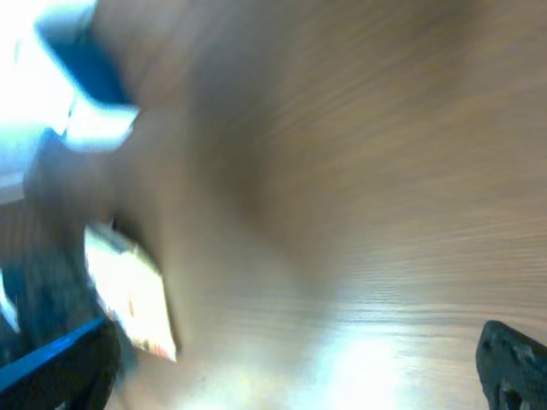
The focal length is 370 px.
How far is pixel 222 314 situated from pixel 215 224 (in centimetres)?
13.0

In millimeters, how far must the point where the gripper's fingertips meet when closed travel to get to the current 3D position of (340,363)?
266

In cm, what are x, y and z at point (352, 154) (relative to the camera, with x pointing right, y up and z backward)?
(5.5, 3.5, -25.2)

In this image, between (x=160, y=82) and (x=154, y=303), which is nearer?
(x=160, y=82)

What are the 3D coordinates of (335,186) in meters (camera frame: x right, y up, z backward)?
(0.046, 0.014, -0.272)

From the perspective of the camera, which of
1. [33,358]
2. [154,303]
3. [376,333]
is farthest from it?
[154,303]

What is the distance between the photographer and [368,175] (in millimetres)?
248

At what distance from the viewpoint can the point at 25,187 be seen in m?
0.986

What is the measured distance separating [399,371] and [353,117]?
19.7 cm

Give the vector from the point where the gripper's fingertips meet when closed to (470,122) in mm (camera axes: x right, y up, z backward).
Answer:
(99, 79, -96)

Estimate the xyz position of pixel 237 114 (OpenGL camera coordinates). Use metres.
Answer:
(-0.031, 0.080, -0.329)

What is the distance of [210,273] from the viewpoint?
0.462 meters

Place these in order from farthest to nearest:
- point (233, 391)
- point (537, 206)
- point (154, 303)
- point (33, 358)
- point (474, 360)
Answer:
point (154, 303) > point (233, 391) > point (474, 360) > point (537, 206) > point (33, 358)

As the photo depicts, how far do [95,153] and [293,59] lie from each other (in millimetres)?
471

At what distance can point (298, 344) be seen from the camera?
370 mm

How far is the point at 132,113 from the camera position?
0.470m

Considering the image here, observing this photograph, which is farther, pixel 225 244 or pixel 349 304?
pixel 225 244

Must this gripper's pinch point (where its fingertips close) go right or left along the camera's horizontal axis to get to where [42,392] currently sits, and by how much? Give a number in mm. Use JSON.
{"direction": "left", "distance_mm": 49}

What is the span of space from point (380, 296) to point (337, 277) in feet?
0.129

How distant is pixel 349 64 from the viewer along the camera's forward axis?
9.14 inches

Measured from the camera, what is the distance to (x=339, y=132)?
0.254 meters

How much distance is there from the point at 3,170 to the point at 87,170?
0.259m

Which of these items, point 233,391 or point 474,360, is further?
point 233,391

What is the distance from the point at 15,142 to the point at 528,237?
2.690 feet

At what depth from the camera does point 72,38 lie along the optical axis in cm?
47.7

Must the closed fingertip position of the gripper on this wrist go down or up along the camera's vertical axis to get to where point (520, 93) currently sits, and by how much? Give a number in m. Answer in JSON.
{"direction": "up", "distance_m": 0.088}

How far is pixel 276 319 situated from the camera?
386 mm
